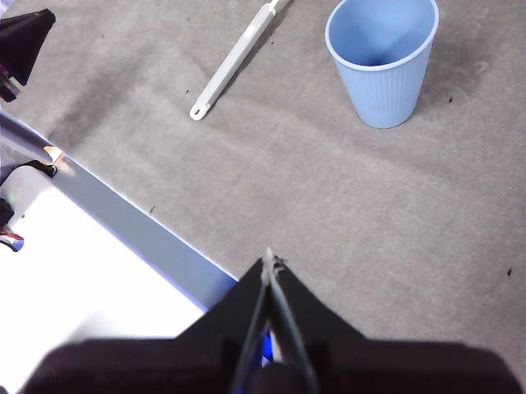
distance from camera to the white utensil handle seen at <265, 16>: 450mm
